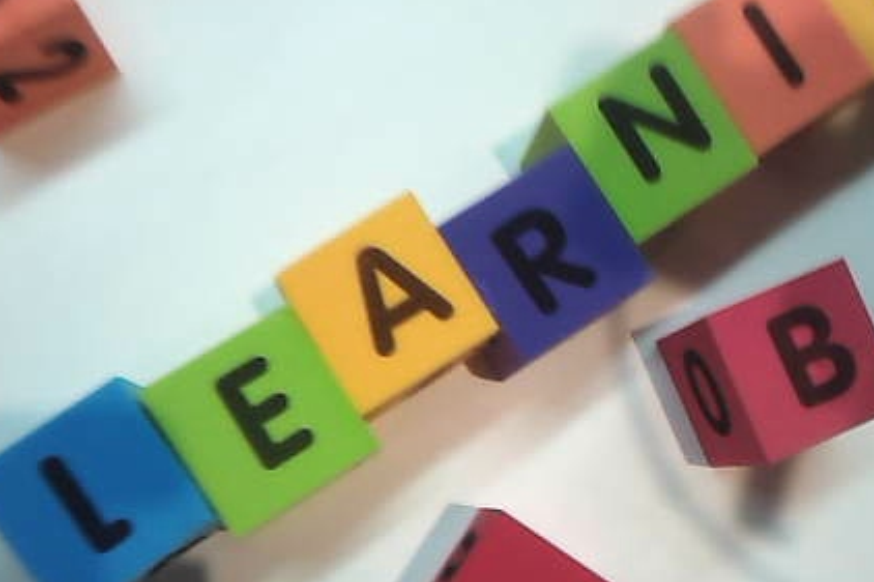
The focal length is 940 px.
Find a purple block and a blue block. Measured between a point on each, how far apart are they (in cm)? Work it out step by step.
Purple block: pixel (543, 247), depth ≈ 28.8 cm
Blue block: pixel (92, 500), depth ≈ 26.5 cm
Offset in the image plane ≈ 14.8 cm
Depth offset = 28.8 - 26.5 = 2.3 cm
Straight-line distance = √(offset in the image plane² + depth offset²) = √(14.8² + 2.3²) = 15.0 cm
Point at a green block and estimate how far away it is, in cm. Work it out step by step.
Position in the image: (257, 417)
Edges: (213, 349), (308, 494)
Size in pixels = √((308 - 213)² + (494 - 349)²) = 173 px
Real size ≈ 5.0 cm
Distance = focal length · real size / size in pixels = 940 · 5.0 / 173 = 27.2 cm
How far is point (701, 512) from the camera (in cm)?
33.9
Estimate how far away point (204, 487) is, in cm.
26.9
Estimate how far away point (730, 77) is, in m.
0.300
